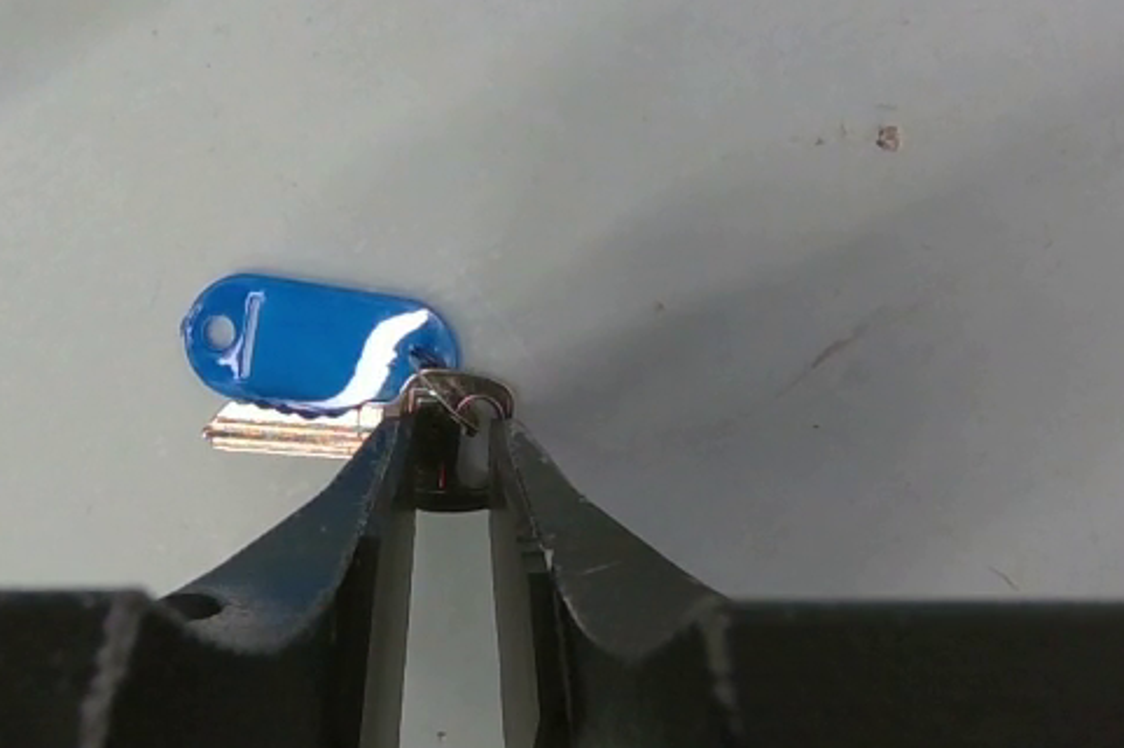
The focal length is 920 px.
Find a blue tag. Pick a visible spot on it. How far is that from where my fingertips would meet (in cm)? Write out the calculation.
Where the fingertips would meet: at (449, 438), depth ≈ 14.9 cm
Blue tag: at (283, 342), depth ≈ 16.0 cm
Forward = object depth - fingertip depth = 16.0 - 14.9 = 1.1 cm
Right of the fingertips ≈ -2.9 cm
Down from the fingertips ≈ -1.6 cm
Total distance = sqrt(forward^2 + right^2 + down^2) = sqrt(1.1^2 + (-2.9)^2 + (-1.6)^2) = 3.5 cm
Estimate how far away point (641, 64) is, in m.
0.16
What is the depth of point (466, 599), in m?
0.16
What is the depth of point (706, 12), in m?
0.16
